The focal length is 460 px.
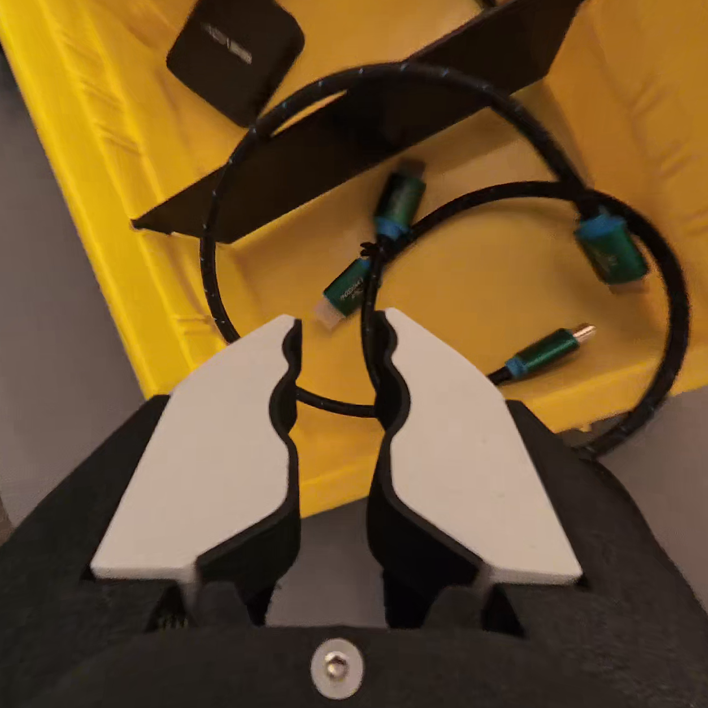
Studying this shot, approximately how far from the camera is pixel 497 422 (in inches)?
3.51

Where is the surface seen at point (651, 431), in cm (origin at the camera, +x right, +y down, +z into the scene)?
(14.4, 3.7, 22.5)

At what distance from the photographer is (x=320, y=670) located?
51 mm

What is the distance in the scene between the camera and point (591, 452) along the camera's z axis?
174mm

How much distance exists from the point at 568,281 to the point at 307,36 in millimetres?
190

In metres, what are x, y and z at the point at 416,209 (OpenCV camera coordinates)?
(0.031, -0.073, 0.229)

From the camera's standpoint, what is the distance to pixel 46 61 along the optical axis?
18.3cm

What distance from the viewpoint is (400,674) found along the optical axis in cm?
5.0

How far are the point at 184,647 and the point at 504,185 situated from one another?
217 millimetres

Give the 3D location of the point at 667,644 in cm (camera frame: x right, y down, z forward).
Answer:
(3.8, 3.5, 5.7)

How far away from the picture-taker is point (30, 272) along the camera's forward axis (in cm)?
29.9

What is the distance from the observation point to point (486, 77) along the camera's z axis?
196mm

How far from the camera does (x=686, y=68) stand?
0.140 metres

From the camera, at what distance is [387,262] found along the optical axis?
0.236 m
